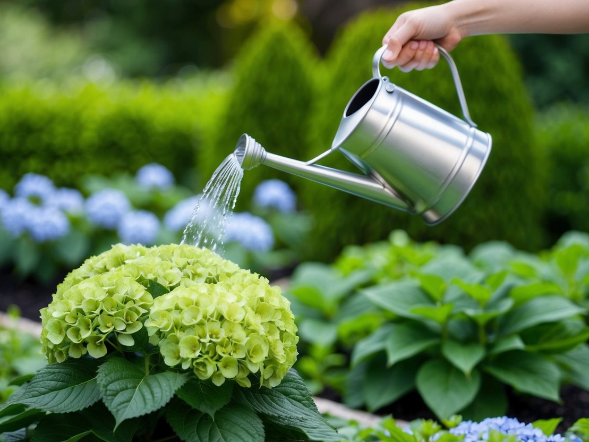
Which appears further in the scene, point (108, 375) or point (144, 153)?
point (144, 153)

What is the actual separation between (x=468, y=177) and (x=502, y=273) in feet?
2.71

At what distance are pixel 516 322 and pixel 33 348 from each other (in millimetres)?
1940

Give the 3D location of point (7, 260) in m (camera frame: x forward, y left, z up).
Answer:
(4.09, 1.82, -0.25)

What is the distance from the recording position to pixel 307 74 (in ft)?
16.4

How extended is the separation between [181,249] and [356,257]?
1.54 m

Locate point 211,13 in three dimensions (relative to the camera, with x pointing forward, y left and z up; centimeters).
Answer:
(1992, 258, 644)

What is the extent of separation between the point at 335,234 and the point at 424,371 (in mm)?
1645

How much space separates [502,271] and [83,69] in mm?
14610

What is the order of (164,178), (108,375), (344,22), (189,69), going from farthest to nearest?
(189,69) → (344,22) → (164,178) → (108,375)

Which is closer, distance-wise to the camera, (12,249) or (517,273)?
(517,273)

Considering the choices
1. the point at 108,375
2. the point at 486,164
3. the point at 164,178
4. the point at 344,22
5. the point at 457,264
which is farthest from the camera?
the point at 344,22

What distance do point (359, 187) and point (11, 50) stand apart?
15146 millimetres

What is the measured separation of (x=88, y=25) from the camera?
791 inches

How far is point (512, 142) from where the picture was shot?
3691 mm

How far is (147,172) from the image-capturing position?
451cm

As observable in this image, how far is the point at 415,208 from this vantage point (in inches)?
68.4

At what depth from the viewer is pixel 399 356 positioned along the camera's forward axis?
219 centimetres

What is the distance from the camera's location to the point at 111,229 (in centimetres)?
402

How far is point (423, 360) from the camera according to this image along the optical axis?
8.11 feet

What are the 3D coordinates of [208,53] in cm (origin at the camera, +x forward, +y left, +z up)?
(1999, 266, 521)

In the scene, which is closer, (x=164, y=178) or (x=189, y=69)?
(x=164, y=178)

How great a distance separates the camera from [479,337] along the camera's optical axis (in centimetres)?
234
